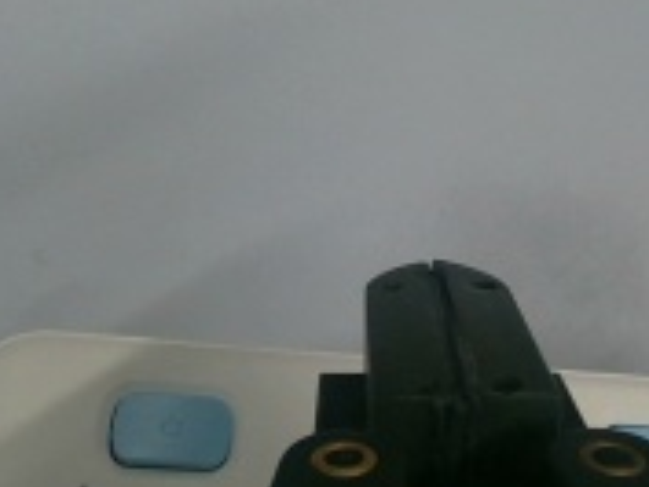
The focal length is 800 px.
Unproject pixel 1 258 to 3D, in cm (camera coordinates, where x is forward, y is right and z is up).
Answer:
(16.4, -6.5, -0.3)

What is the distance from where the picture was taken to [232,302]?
170 mm

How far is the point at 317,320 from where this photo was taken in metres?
0.173

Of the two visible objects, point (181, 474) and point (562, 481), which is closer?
point (562, 481)

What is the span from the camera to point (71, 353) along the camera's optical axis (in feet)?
0.419

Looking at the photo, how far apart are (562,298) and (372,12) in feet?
0.296

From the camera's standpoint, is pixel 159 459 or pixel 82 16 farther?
pixel 82 16

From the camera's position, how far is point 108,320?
163 mm

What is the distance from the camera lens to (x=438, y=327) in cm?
9.0

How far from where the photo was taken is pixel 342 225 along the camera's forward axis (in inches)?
7.24

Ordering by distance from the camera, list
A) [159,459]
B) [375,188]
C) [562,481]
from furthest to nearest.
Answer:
1. [375,188]
2. [159,459]
3. [562,481]

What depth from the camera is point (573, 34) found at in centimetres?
22.6

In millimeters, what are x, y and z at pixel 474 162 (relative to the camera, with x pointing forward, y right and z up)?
(199, 38, 20)

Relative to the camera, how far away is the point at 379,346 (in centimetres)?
8.7

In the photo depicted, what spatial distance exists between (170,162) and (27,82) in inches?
1.45

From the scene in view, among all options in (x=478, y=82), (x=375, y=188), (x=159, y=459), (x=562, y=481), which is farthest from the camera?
(x=478, y=82)

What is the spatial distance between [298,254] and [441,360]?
97 millimetres

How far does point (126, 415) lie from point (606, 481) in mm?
79

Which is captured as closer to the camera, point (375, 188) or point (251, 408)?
point (251, 408)

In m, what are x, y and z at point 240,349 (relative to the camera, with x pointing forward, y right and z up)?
(0.133, -0.014, -0.018)

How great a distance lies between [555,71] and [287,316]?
106mm

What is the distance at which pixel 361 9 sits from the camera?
0.699 feet

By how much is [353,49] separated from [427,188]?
0.043 meters
